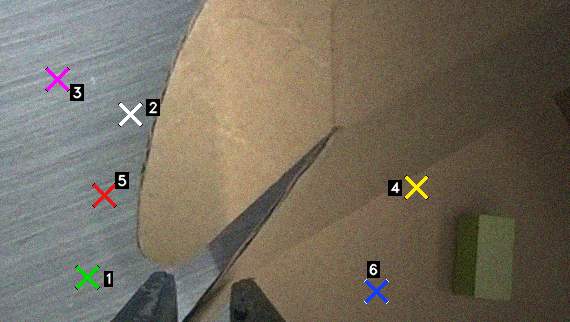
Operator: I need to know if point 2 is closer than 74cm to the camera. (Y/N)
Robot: Y
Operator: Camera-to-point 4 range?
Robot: Somewhere near 40.4cm.
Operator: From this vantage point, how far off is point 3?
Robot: 35.4cm from the camera.
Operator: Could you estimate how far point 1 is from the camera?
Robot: Estimated at 34.2cm.
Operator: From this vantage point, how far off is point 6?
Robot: Depth: 38.8cm.
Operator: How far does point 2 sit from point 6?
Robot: Around 18.6cm.
